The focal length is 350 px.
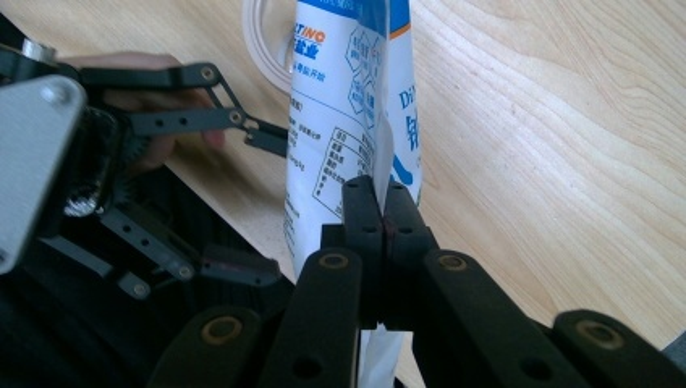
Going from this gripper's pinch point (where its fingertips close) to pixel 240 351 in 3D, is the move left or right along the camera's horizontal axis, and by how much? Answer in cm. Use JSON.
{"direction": "left", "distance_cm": 2.4}

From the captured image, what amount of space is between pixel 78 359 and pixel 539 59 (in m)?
0.407

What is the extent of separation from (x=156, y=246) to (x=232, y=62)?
156 mm

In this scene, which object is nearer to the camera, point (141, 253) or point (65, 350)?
point (141, 253)

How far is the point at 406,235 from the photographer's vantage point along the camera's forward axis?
0.262 feet

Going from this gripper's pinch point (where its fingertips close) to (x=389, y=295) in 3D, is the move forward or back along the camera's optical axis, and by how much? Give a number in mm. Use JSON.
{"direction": "back", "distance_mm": 29}

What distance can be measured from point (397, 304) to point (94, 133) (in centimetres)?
14.4

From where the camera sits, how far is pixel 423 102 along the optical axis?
26.3 centimetres

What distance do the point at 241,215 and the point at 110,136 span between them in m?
0.134

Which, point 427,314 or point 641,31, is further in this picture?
point 641,31

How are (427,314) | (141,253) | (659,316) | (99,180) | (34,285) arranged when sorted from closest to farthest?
(427,314), (99,180), (141,253), (34,285), (659,316)

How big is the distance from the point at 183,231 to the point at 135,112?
19.0 cm

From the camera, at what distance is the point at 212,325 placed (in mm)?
58

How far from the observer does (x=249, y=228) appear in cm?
27.5

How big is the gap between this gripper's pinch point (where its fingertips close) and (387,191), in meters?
0.010

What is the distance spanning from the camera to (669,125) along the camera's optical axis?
10.41 inches

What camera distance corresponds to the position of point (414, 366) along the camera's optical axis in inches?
11.32

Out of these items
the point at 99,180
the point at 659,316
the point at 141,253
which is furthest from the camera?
the point at 659,316

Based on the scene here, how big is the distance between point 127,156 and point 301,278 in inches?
5.19

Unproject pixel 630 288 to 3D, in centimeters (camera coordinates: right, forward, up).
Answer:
(23.0, 27.9, -7.6)

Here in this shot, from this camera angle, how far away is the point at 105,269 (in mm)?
161

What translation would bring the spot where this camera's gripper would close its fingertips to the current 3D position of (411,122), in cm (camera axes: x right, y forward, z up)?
(1.8, 2.5, 3.5)

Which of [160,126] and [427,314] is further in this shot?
[160,126]

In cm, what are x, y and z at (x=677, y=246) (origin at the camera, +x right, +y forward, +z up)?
(26.3, 27.5, -4.2)

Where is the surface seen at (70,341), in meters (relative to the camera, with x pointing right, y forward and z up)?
(-0.200, 0.257, -0.109)

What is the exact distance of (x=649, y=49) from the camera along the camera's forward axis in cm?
25.8

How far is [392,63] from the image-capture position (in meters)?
0.117
